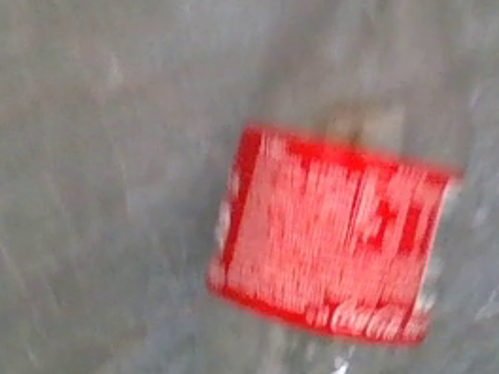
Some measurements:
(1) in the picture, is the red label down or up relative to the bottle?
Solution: up
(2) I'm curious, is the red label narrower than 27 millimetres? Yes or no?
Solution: no
